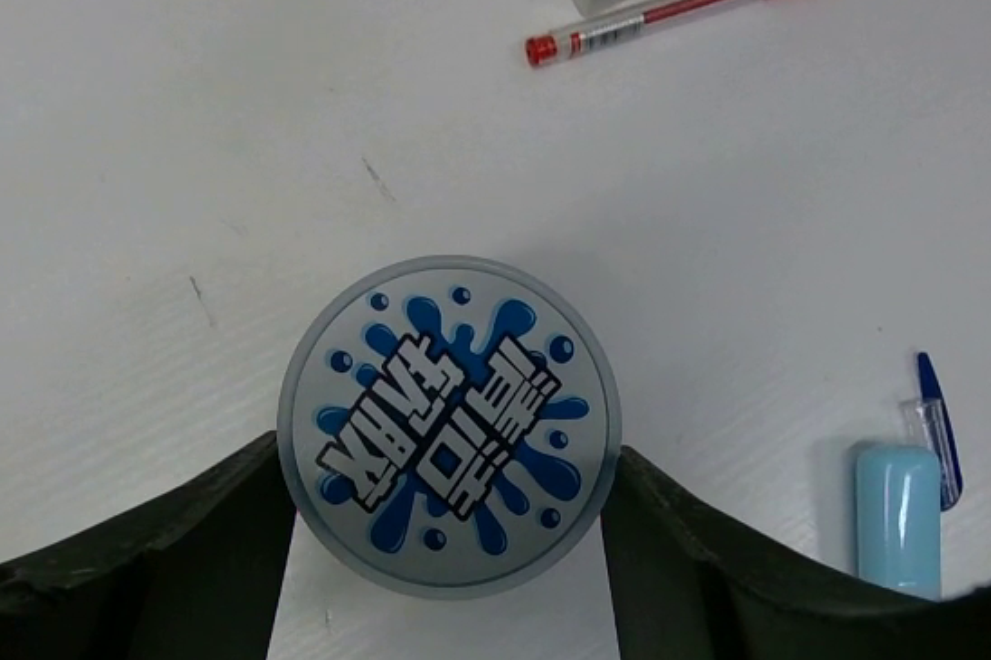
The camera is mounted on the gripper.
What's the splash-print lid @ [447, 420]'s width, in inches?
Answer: Close to 2.5 inches.
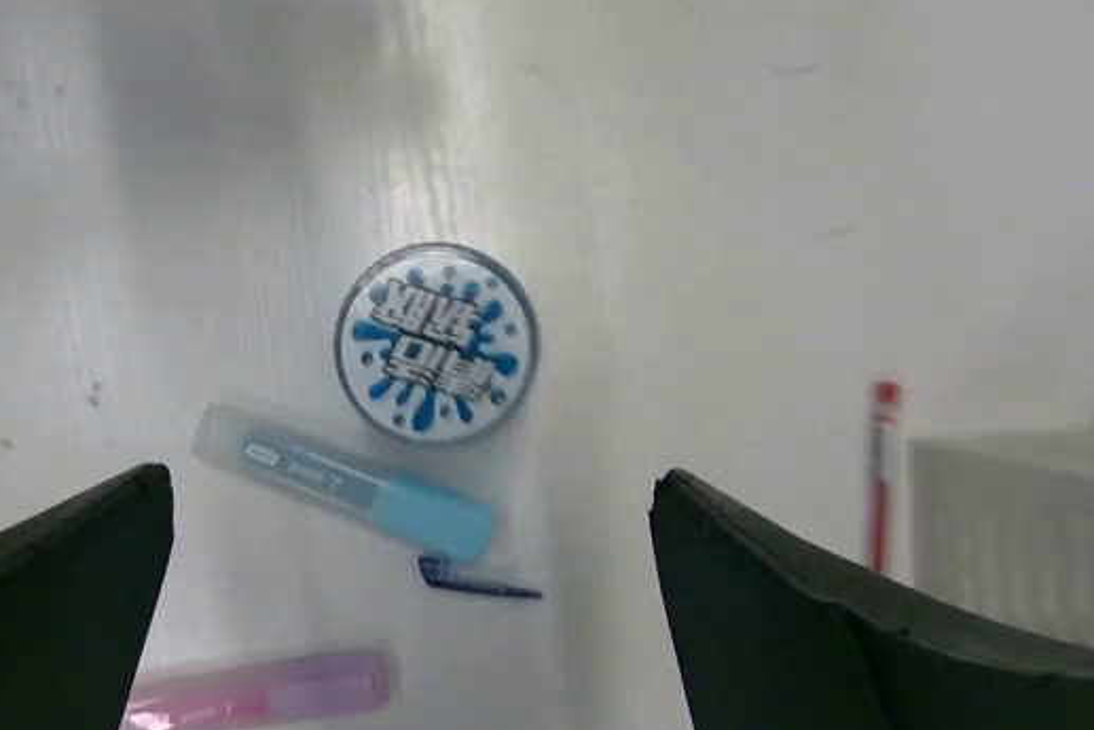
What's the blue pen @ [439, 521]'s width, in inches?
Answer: Close to 0.9 inches.
